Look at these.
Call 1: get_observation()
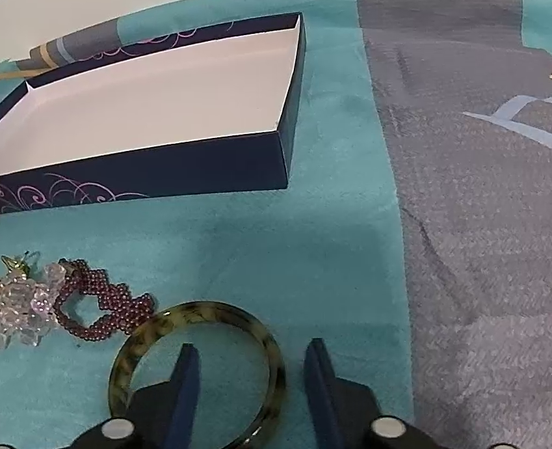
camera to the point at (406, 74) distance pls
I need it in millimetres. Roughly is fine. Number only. 250
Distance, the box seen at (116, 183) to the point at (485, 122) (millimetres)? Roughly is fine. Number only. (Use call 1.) 206
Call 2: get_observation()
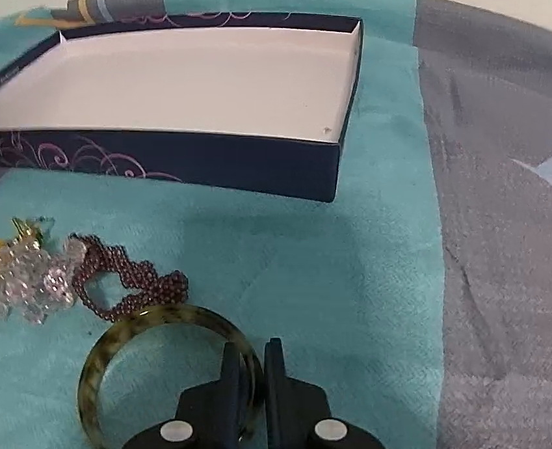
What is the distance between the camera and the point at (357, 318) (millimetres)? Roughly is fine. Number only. 137
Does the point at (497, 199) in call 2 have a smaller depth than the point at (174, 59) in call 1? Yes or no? yes
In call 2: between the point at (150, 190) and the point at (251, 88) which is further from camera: point at (251, 88)
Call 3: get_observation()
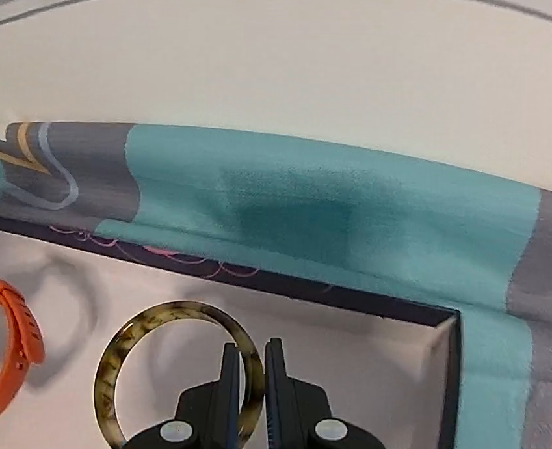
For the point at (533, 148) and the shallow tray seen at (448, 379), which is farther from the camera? point at (533, 148)
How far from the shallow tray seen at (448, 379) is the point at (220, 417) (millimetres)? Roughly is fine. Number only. 102
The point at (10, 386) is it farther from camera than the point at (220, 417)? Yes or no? yes
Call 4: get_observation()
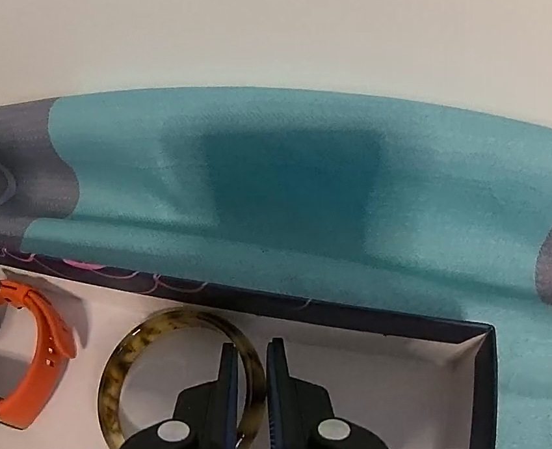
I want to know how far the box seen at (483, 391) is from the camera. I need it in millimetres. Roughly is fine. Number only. 97
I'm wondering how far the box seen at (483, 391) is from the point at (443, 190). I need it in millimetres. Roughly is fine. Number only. 84
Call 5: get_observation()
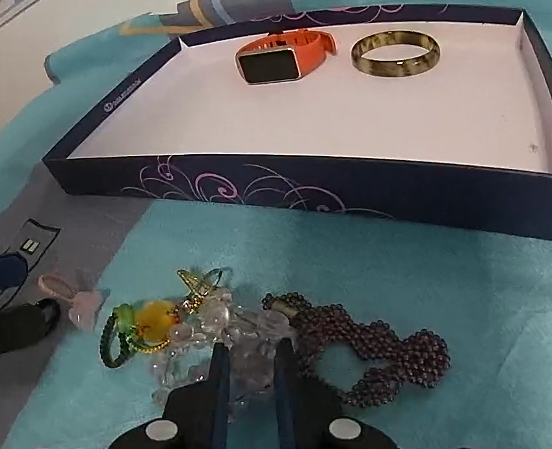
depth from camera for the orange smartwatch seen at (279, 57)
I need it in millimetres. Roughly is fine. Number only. 251
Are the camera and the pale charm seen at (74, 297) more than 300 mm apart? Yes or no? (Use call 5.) no
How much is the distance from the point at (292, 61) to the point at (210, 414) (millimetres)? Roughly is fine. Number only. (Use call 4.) 133
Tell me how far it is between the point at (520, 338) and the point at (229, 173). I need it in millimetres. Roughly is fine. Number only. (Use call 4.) 140
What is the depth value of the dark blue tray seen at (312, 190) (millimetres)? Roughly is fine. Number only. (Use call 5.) 161
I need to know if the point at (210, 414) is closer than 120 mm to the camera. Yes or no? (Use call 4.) yes
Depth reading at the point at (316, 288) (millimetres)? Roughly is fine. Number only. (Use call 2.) 147
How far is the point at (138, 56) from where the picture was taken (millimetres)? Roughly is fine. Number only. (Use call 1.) 328
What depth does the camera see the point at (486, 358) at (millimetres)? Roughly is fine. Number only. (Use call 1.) 111
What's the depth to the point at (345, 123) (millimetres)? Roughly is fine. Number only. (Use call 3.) 213
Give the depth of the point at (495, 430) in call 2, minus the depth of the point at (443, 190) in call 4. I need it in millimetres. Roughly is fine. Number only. -51
